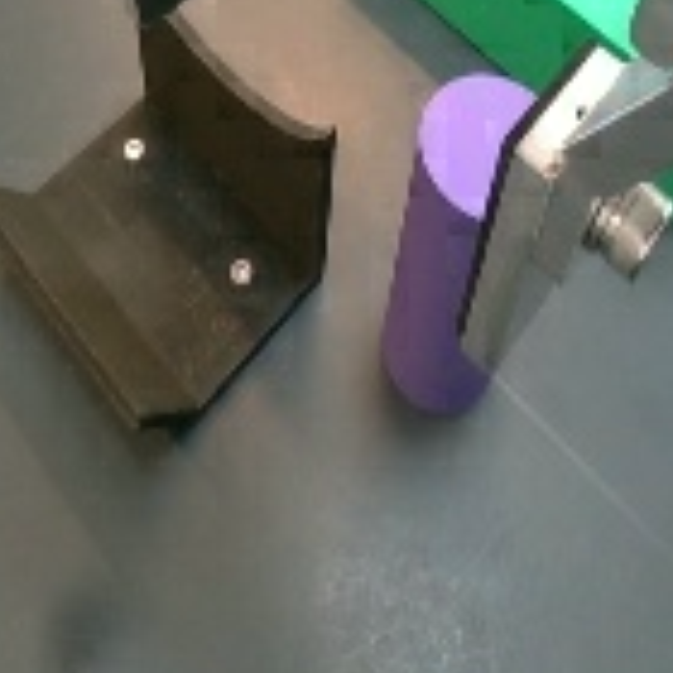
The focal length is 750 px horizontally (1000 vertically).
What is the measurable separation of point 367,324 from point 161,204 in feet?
0.345

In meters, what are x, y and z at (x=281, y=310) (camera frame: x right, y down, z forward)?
(-0.025, -0.009, 0.329)

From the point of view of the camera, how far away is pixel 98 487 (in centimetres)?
29.8

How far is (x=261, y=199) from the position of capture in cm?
33.7

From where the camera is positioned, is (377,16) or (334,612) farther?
(377,16)

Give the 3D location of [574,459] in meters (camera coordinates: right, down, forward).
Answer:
(0.098, 0.038, 0.321)

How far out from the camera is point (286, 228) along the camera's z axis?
0.336 metres

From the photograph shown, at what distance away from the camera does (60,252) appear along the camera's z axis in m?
0.320

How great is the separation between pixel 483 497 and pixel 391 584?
0.047 metres

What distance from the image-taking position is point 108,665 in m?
0.273

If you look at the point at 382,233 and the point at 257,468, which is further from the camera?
the point at 382,233

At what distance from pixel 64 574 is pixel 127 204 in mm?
130

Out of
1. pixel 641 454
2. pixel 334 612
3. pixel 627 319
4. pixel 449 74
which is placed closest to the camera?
pixel 334 612

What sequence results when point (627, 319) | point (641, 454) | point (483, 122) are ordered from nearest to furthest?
point (483, 122) → point (641, 454) → point (627, 319)

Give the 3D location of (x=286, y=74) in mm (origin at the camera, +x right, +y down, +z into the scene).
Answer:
(-27, -105, 395)

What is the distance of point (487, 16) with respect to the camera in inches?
15.57

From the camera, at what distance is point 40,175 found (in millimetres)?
356

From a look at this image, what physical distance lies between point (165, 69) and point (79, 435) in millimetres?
133

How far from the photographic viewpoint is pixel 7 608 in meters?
0.277

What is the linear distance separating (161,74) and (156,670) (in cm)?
20.0

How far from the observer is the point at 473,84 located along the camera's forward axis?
0.261m

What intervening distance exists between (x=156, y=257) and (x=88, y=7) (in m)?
0.144
